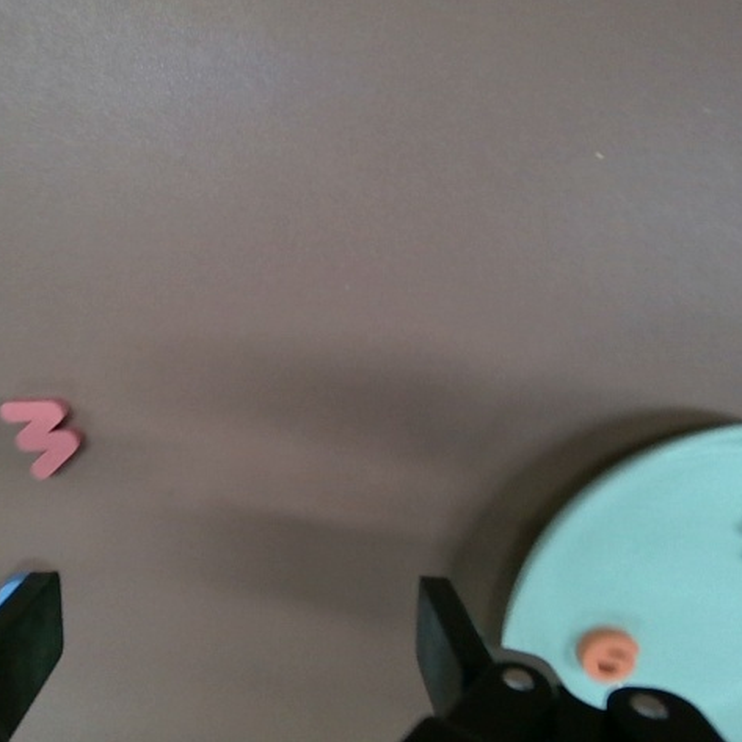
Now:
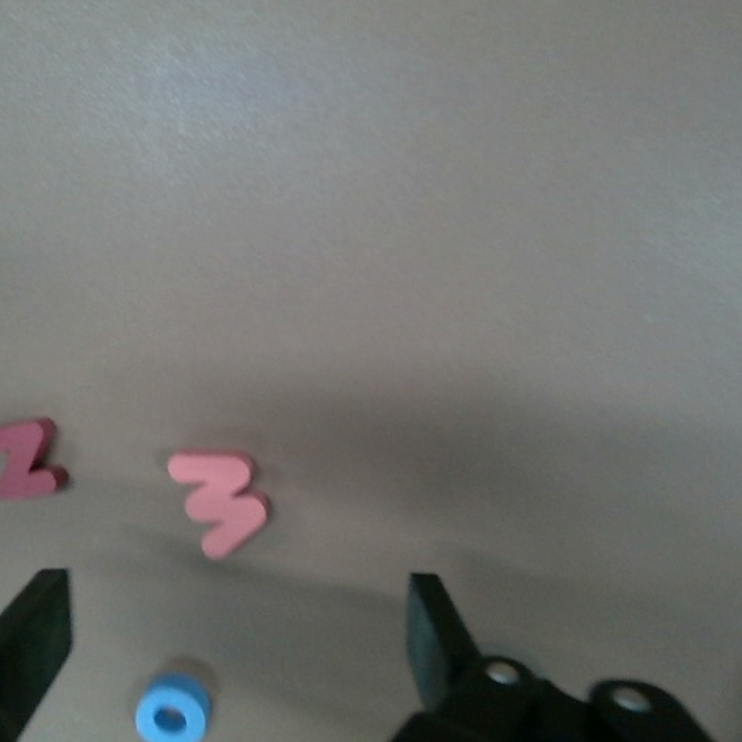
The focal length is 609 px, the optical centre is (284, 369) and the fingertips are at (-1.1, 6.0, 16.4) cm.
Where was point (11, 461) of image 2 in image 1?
out of view
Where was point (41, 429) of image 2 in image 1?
out of view
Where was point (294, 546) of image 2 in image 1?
[102, 468]
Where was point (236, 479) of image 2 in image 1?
[53, 418]
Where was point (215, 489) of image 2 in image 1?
[37, 426]
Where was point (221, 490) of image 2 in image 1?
[42, 427]
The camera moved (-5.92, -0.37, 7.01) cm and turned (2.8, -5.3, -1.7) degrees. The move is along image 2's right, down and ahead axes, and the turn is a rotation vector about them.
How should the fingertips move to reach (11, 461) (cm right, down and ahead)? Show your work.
In image 1: out of view, so can't triangulate
Depth: about 19.4 cm
Right of the camera = (x - centre x) * depth / focal length = (11 - 284) * 19.4 / 609 = -8.7 cm
Down from the camera = (y - centre y) * depth / focal length = (461 - 369) * 19.4 / 609 = 2.9 cm
Offset = (right, down, depth) - fingertips = (-8.7, 2.9, 19.4) - (-1.1, 6.0, 16.4) = (-7.6, -3.1, 3.0) cm
Between the fingers? no
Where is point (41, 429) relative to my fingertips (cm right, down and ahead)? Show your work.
In image 1: out of view, so can't triangulate
Depth: about 19.2 cm
Right of the camera = (x - centre x) * depth / focal length = (41 - 284) * 19.2 / 609 = -7.7 cm
Down from the camera = (y - centre y) * depth / focal length = (429 - 369) * 19.2 / 609 = 1.9 cm
Offset = (right, down, depth) - fingertips = (-7.7, 1.9, 19.2) - (-1.1, 6.0, 16.4) = (-6.6, -4.1, 2.8) cm
Between the fingers? no
